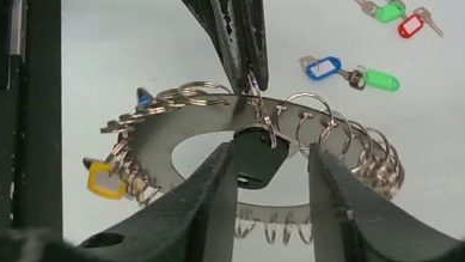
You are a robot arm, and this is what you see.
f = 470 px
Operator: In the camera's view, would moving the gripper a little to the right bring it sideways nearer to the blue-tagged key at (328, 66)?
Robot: yes
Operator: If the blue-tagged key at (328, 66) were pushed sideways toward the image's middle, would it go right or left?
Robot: left
